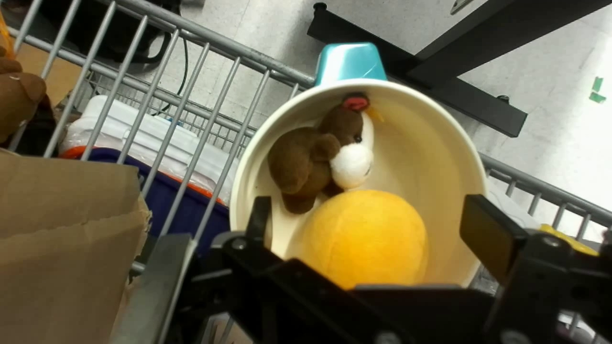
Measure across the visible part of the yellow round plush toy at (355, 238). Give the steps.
True span ≈ 6.3 cm
Opposite edges: (303, 242), (427, 234)
Apparent span = √((427 − 303)² + (242 − 234)²) = 124 px
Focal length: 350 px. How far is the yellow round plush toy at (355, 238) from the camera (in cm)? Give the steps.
Depth = focal length × true span ÷ apparent span = 350 × 6.3 ÷ 124 = 17.8 cm
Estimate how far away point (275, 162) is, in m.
0.182
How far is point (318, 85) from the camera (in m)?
0.168
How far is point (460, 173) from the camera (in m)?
0.177
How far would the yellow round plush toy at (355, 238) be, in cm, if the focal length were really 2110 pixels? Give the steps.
Depth = focal length × true span ÷ apparent span = 2110 × 6.3 ÷ 124 = 107.2 cm
